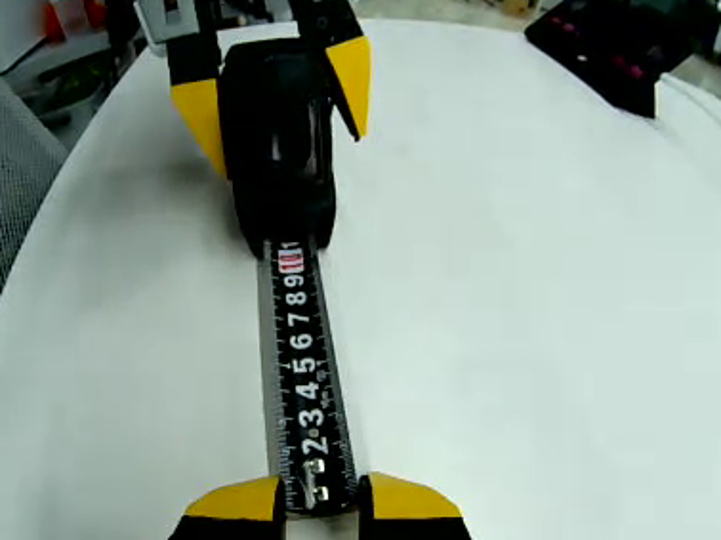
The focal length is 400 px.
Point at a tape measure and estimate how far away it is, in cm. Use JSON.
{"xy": [315, 468], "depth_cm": 11.7}
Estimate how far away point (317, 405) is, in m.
0.133
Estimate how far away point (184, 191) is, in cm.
22.7
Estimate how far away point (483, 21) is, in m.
2.490
